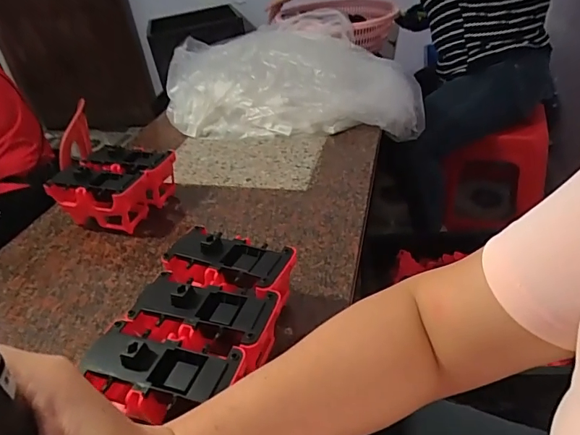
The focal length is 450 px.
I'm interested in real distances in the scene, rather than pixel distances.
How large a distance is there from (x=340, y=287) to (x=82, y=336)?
13.52 inches

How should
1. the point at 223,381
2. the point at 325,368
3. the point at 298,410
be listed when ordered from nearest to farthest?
1. the point at 298,410
2. the point at 325,368
3. the point at 223,381

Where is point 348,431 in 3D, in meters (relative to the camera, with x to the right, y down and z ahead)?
(0.037, 0.135, 0.285)

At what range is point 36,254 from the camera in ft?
2.432

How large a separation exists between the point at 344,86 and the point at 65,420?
94.1 cm

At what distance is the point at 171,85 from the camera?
1.181m

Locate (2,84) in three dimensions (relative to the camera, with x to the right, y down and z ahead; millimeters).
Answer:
(-799, -369, 1254)

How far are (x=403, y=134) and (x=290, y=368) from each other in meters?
0.931

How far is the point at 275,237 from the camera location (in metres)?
0.729

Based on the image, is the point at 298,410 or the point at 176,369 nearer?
the point at 298,410

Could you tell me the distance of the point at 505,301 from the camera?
0.878 feet

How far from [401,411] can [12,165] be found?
4.612 ft

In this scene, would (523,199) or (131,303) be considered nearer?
(131,303)

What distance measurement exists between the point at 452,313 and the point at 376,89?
2.959ft

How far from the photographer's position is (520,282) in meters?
0.264

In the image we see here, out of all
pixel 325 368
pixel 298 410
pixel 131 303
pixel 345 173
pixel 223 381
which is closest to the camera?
pixel 298 410

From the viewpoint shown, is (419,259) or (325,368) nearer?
(325,368)

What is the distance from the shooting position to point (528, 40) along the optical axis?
127.8 centimetres

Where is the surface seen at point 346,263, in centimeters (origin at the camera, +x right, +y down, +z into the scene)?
(8.3, 6.7, 66.0)

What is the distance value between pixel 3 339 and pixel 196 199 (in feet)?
1.279

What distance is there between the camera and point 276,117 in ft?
3.379

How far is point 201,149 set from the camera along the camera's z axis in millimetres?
1025

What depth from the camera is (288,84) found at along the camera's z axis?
1.017 metres
